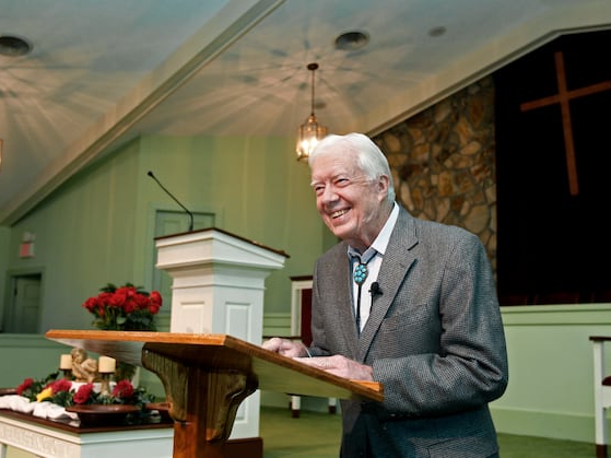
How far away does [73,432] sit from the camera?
2.39 meters

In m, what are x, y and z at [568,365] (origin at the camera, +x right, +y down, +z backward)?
(1.86, 0.97, -4.95)

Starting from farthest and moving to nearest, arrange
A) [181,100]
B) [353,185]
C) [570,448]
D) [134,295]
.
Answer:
[181,100] → [570,448] → [134,295] → [353,185]

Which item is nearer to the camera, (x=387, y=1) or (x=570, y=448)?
(x=570, y=448)

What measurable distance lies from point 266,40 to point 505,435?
3790 mm

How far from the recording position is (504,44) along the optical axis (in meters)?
6.79

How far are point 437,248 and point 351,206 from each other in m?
0.18

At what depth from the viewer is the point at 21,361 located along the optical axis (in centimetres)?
728

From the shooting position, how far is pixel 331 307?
1400 millimetres

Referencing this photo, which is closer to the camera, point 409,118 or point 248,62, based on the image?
point 248,62

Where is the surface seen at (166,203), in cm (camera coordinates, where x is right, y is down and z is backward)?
(-164, -30, -832)

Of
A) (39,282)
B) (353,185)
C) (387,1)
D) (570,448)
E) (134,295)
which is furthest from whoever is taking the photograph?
(39,282)

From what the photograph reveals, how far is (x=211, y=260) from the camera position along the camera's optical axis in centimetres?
343

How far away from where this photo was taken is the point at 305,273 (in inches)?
327

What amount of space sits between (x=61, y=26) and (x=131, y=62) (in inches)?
32.8

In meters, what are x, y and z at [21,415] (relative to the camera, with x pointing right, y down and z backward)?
(-1.13, 0.74, -2.80)

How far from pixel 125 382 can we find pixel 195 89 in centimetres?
477

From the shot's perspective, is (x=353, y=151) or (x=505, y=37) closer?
(x=353, y=151)

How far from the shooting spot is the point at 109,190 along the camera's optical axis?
8830mm

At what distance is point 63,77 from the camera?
6644 mm

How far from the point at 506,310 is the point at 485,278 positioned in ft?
14.0

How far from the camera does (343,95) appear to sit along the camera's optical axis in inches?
299

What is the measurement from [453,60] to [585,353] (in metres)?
3.46
